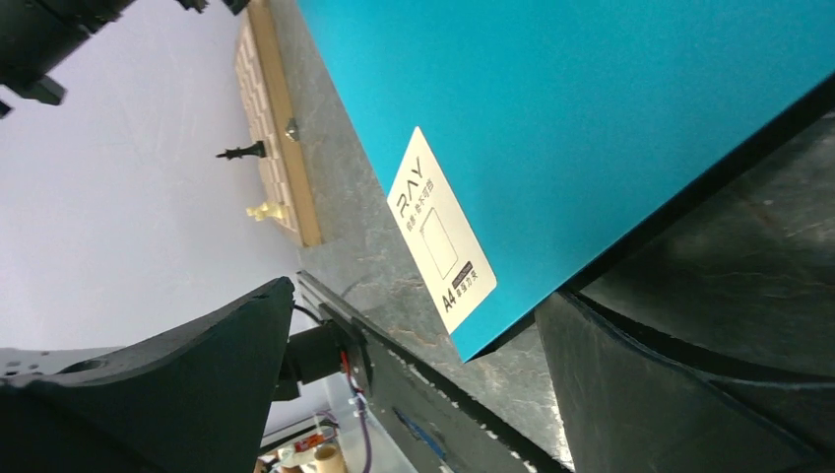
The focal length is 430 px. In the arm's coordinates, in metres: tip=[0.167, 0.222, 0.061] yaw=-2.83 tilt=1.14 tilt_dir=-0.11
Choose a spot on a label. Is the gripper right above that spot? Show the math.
Label: pixel (453, 266)
Where the gripper would land: (488, 264)
Offset right in the picture ≈ -0.021 m
Offset up in the picture ≈ -0.013 m
Picture right, in the arm's axes = (cos(yaw), sin(yaw)) = (cos(-2.83), sin(-2.83)) = (-0.952, -0.307)
Picture up, in the arm's axes = (-sin(yaw), cos(yaw)) = (0.307, -0.952)
Move = offset right × picture right + offset up × picture up = -0.021 × (-0.952, -0.307) + (-0.013) × (0.307, -0.952) = (0.016, 0.019) m
New position = tip + move = (0.167, 0.222) + (0.016, 0.019) = (0.183, 0.241) m
Length of the move = √(0.016² + 0.019²) = 0.025 m
Lined up (within 0.02 m)? 0.025 ≥ 0.02, so no
